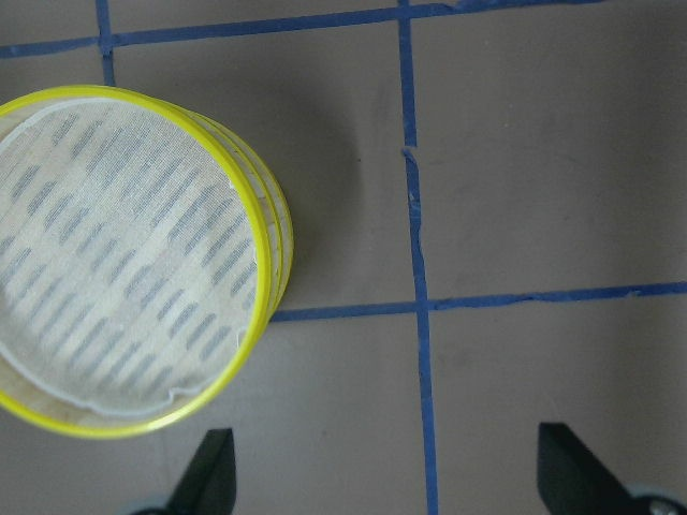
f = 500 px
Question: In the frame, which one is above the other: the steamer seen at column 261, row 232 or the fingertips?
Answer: The steamer seen at column 261, row 232.

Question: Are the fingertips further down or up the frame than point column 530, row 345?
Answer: Down.

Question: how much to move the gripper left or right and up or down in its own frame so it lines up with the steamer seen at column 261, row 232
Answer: Left by 0.062 m, up by 0.061 m.

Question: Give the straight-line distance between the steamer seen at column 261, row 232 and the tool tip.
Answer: Roughly 0.165 m.

